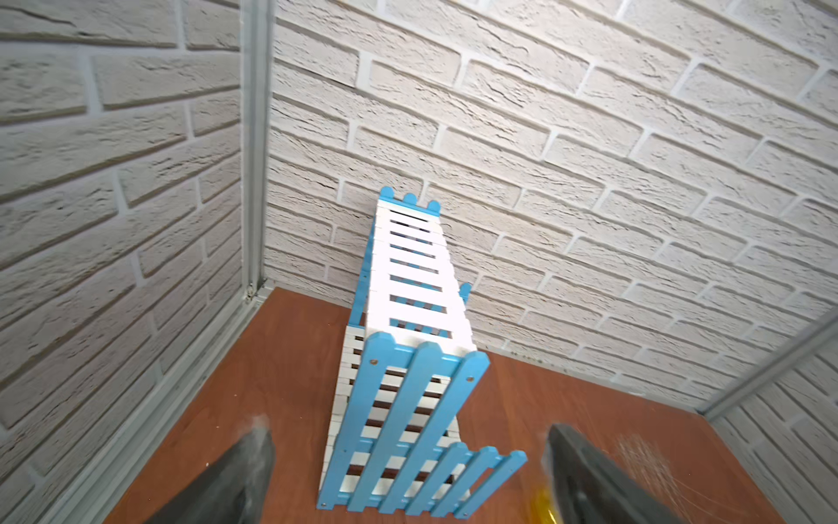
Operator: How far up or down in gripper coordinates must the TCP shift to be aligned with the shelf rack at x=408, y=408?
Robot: down: 14.0 cm
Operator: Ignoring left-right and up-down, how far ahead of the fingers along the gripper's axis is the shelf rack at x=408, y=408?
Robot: 12.5 cm
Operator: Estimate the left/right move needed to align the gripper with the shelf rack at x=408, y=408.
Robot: left: 0.3 cm
